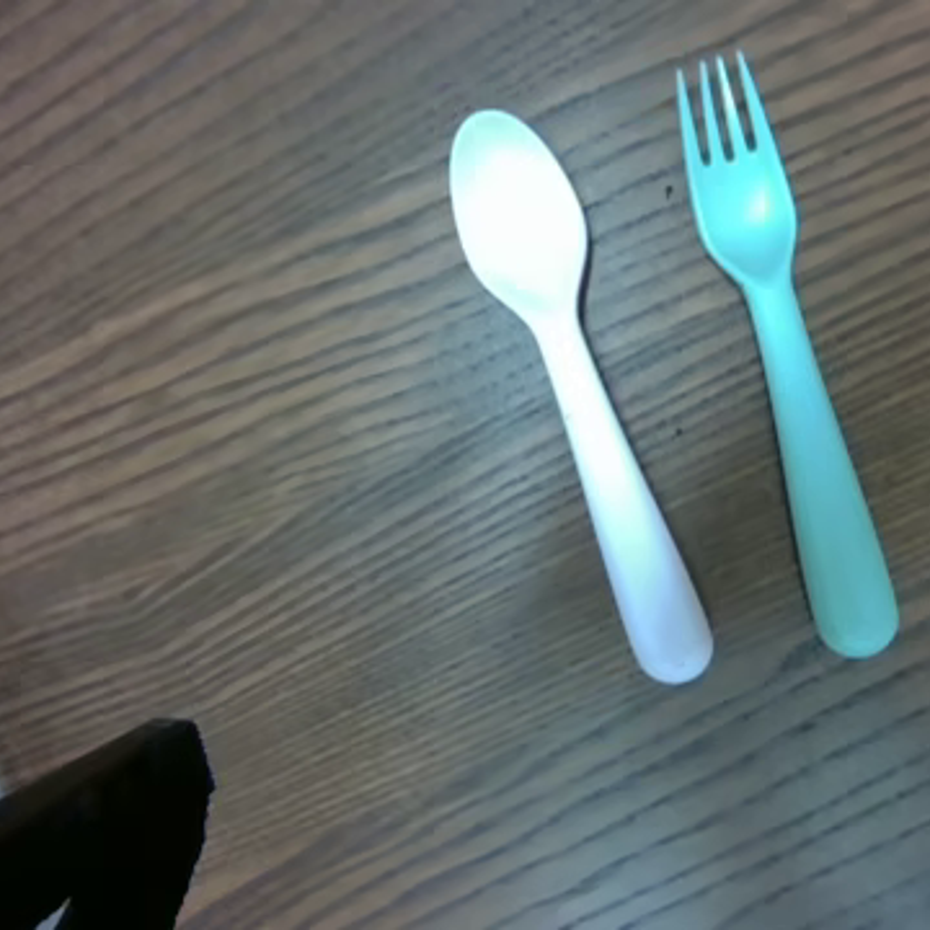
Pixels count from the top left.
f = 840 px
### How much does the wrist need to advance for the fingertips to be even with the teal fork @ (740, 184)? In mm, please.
154 millimeters in the pointing direction.

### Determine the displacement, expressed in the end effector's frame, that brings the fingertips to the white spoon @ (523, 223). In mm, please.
Using the gripper's own axes, the move from the fingertips to the white spoon @ (523, 223) is 19 millimeters to the left, 37 millimeters up and 152 millimeters forward.

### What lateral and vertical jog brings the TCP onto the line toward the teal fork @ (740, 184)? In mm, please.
Shift it 37 millimeters to the right and 46 millimeters up.

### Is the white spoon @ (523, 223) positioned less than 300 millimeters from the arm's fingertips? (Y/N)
Y

